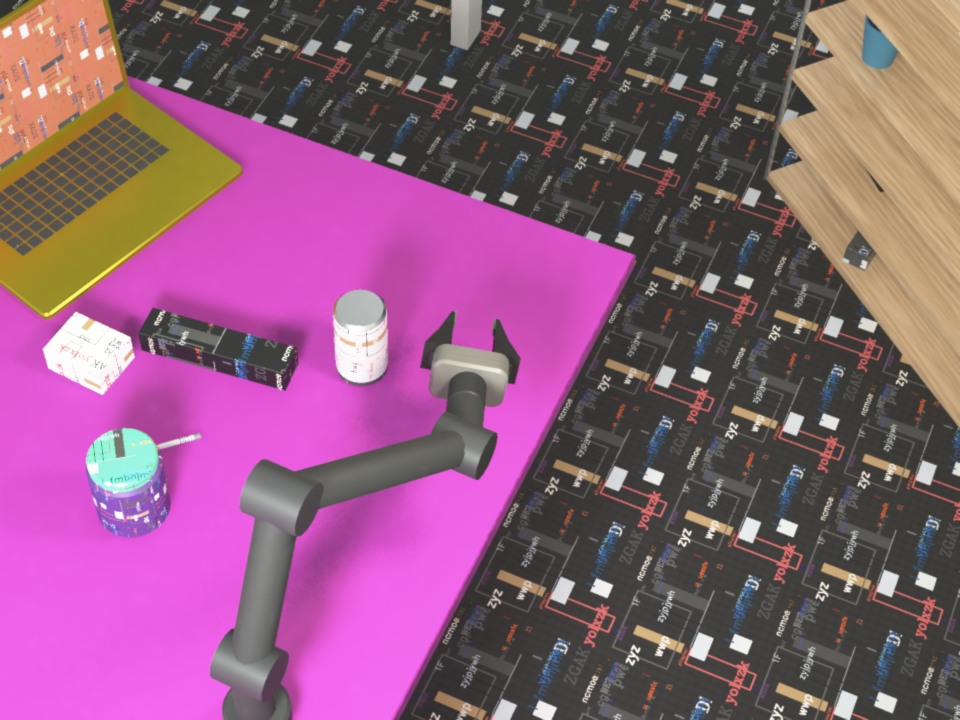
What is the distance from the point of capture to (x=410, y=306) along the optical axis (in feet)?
7.38

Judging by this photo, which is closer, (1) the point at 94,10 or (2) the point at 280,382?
(2) the point at 280,382

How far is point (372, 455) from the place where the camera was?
1767 millimetres

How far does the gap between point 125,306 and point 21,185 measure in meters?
0.26

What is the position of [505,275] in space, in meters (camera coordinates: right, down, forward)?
(0.034, -0.113, 2.286)

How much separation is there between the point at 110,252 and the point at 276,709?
721 millimetres

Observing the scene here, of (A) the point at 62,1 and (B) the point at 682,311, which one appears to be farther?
(B) the point at 682,311

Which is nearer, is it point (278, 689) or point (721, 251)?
point (278, 689)

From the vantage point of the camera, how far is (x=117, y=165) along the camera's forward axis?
2367 mm

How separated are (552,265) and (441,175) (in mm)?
961

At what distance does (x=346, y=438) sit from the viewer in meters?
2.12

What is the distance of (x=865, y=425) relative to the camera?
290.0cm

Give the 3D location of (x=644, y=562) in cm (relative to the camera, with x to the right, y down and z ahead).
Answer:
(26.3, 32.4, 272.5)

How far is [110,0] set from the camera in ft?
11.43

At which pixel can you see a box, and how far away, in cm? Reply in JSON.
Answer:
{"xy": [218, 349], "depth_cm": 215.0}

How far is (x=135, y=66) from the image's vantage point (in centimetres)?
337.0

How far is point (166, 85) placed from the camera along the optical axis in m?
3.34

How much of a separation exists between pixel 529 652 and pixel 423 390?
63.1cm
